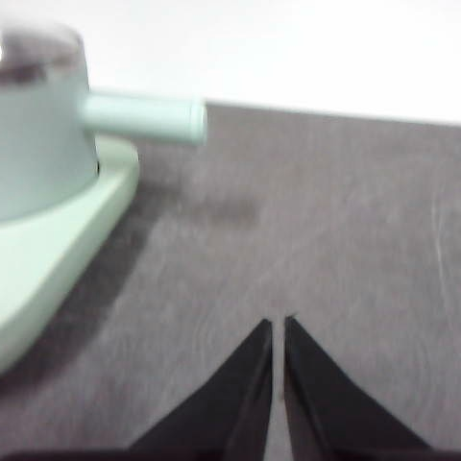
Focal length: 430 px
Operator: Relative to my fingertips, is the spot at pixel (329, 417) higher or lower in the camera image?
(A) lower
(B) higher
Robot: A
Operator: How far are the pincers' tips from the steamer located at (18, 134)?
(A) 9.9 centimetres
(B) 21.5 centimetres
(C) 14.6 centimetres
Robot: B
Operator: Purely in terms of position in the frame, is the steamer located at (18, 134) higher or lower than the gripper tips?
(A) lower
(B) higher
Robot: B
